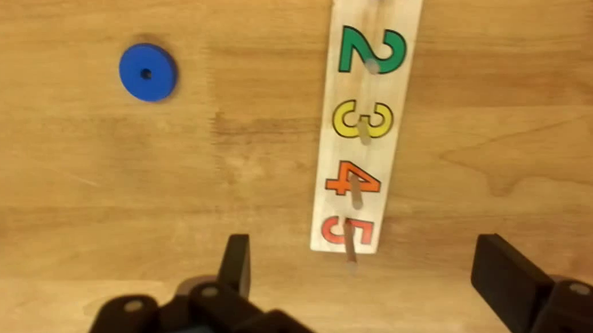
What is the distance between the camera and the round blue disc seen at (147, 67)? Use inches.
11 in.

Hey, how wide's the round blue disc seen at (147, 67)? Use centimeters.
4 cm.

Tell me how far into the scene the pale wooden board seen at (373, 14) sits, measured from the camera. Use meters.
0.26 m.

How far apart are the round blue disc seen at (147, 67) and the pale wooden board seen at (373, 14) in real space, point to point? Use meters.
0.15 m.

